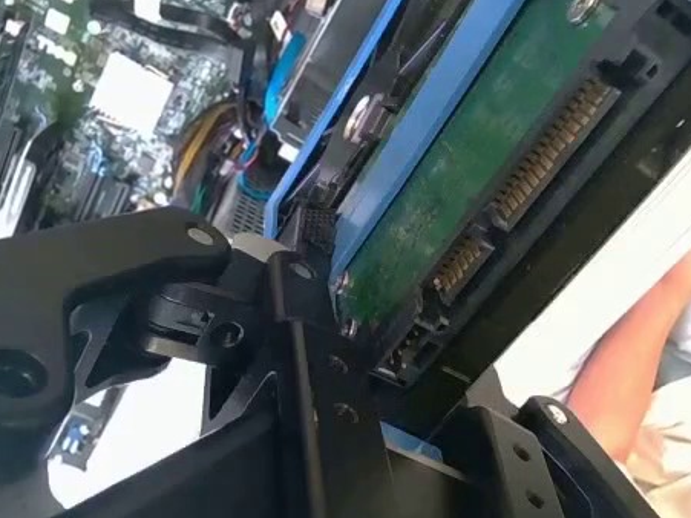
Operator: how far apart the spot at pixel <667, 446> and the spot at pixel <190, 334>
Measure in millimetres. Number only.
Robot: 787
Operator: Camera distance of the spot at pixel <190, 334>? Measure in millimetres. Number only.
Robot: 104
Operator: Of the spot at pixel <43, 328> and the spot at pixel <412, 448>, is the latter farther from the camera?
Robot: yes
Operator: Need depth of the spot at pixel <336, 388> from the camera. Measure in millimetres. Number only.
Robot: 85
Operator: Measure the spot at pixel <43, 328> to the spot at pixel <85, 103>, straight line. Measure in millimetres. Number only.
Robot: 397
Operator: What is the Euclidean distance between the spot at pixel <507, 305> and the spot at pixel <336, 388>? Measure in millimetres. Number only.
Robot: 33
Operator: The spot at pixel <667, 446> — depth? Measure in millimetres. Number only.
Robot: 733
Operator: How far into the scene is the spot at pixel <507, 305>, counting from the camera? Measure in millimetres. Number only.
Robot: 99
